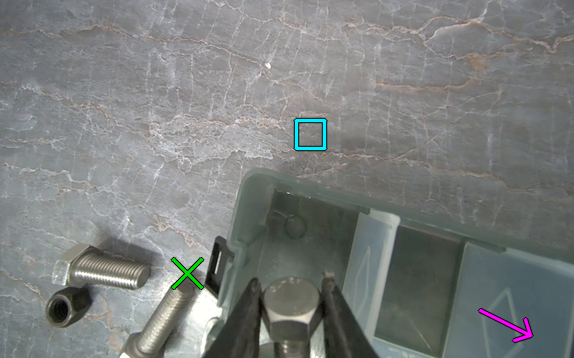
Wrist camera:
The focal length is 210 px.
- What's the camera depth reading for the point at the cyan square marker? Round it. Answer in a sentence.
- The estimated depth of the point at the cyan square marker from the camera is 6 in.
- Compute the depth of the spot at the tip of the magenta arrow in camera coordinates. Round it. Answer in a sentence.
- Along the camera's viewing axis, the spot at the tip of the magenta arrow is 5 in out.
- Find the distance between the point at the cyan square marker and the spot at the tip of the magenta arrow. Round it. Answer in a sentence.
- The spot at the tip of the magenta arrow lies at a distance from the point at the cyan square marker of about 7 in.
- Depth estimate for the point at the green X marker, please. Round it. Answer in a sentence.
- The range from the camera to the point at the green X marker is 6 in.
